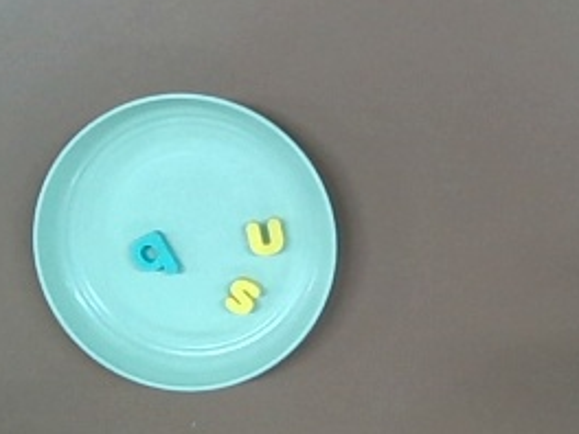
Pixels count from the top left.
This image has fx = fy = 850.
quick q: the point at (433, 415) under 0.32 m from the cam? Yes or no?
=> no
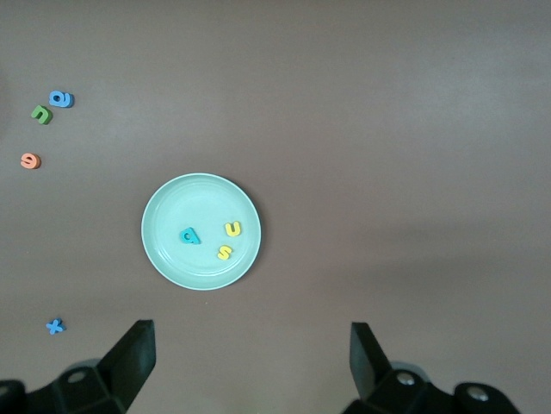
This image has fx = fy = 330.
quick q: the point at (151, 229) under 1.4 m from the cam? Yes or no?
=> yes
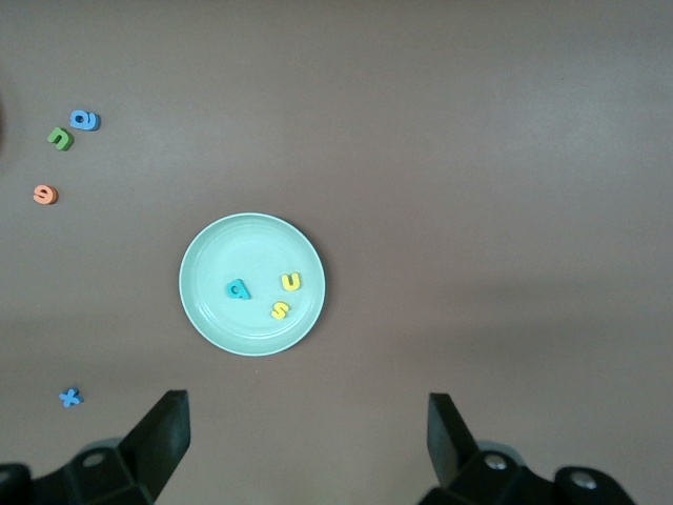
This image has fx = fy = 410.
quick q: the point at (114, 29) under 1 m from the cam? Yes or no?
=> yes
